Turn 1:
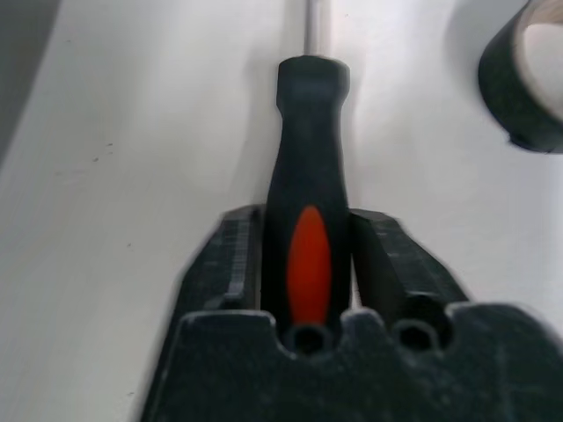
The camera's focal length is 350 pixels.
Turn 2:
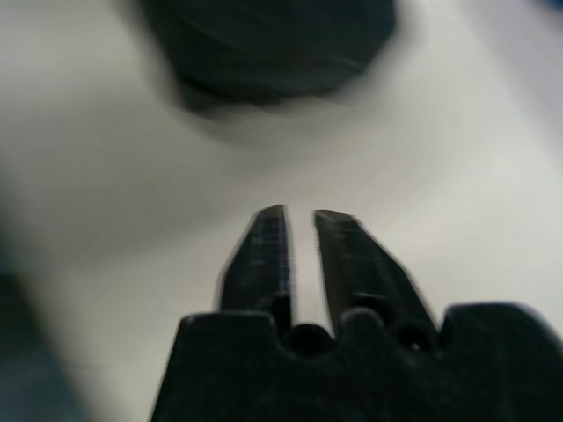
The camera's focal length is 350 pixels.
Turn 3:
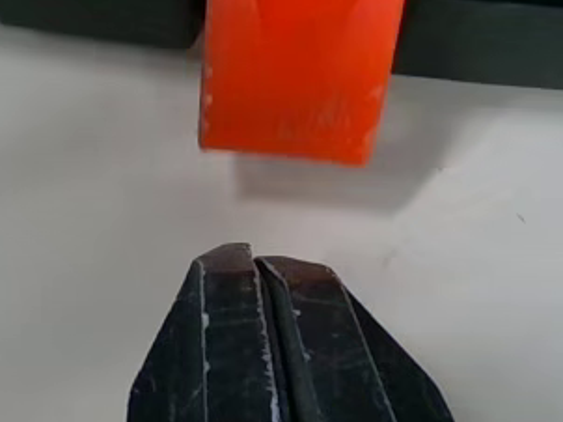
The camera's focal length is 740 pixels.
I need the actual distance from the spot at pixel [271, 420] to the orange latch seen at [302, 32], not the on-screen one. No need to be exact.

~52 millimeters

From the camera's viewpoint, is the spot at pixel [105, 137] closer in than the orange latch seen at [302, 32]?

no

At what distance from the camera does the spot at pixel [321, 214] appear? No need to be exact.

~128 millimeters

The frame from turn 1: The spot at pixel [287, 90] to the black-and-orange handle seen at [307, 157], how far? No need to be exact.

~23 millimeters

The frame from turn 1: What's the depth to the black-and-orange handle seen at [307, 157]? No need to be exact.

~103 millimeters

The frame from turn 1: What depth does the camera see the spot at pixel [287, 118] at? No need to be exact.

~109 millimeters

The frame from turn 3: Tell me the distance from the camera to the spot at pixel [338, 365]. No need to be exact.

~72 millimeters

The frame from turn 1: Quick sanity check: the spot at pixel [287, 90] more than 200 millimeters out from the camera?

no

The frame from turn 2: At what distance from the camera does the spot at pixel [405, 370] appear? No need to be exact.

~51 millimeters

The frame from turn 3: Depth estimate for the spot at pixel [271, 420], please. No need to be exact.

~65 millimeters

